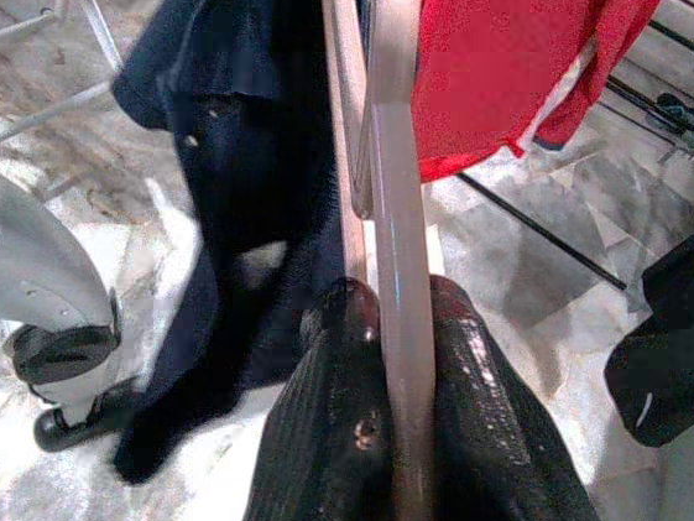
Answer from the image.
sensor-to-pink bar at pixel [400, 381] distance (inches):
2.5
point-to-point distance the spot at [469, 375]–the pink bar at pixel [400, 381] (inches):
0.4
camera-to-spot at [600, 434] distance (inches):
35.5
camera depth of the spot at [113, 243] (inches):
34.7
3D dist the spot at [412, 295] to the spot at [55, 243] (inches):
14.3
distance from camera to the spot at [469, 375] (inches):
2.5
